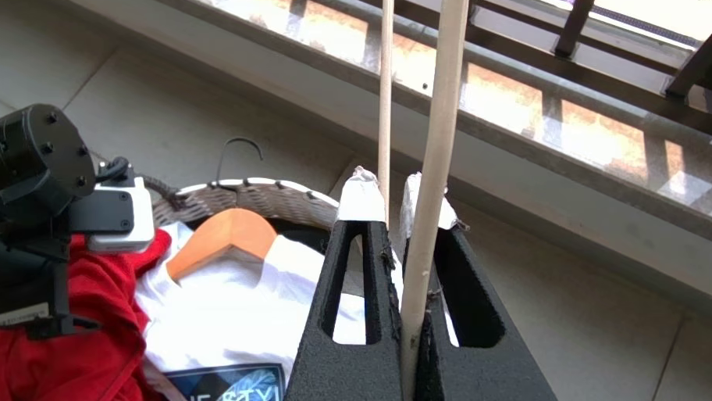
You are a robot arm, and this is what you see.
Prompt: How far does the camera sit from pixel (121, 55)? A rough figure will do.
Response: approximately 1064 mm

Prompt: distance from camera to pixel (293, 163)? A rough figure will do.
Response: approximately 930 mm

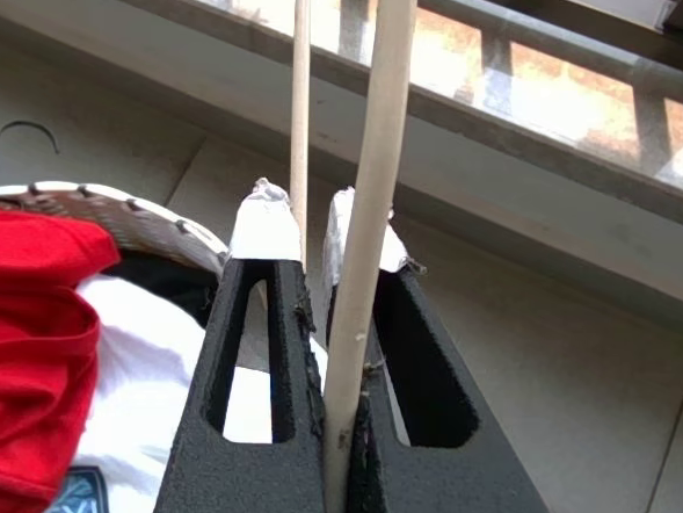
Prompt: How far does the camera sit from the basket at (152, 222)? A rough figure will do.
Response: approximately 499 mm

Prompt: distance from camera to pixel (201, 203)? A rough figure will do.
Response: approximately 859 mm

